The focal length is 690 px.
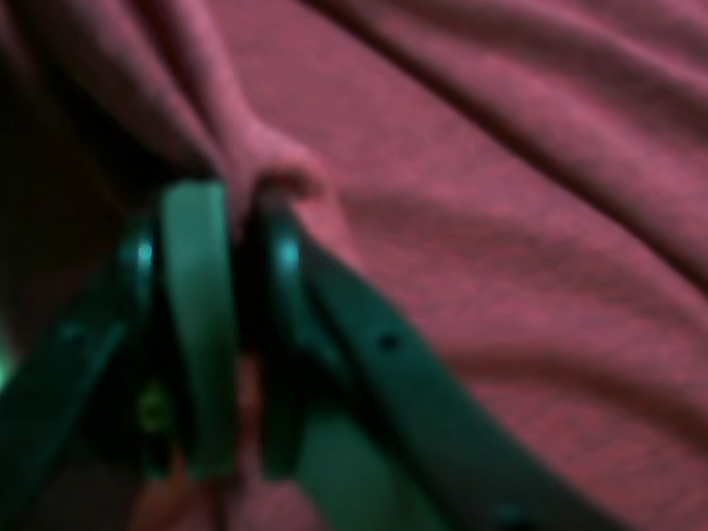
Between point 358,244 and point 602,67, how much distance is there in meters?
0.093

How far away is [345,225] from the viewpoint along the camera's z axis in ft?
0.594

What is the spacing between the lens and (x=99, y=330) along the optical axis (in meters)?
0.082

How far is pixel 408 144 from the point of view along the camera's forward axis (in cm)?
19.7

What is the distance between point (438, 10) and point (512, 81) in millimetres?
29

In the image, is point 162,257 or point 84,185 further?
point 84,185

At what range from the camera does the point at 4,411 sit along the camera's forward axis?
0.067 meters

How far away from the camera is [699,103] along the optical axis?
0.220 metres

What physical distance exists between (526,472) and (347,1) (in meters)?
0.167

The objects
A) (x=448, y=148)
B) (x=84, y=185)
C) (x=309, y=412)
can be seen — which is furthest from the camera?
(x=448, y=148)

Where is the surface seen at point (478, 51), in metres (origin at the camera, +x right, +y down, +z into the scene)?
(0.034, -0.061, 0.210)

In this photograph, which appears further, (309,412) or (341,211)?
(341,211)

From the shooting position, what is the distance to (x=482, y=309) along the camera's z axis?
7.34 inches

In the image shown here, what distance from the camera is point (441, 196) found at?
192mm

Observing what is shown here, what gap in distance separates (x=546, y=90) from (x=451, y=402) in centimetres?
15.7

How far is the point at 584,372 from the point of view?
18.9 centimetres

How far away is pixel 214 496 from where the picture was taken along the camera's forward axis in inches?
6.28

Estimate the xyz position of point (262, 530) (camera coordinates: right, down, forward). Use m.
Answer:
(-0.022, 0.062, 0.160)

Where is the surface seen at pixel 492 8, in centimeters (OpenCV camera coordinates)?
(3.8, -7.3, 21.0)

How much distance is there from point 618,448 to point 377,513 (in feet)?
0.434

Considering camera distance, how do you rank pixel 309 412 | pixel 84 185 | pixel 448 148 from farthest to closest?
1. pixel 448 148
2. pixel 84 185
3. pixel 309 412

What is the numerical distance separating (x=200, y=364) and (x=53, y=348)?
2.5 cm

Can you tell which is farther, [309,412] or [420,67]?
[420,67]
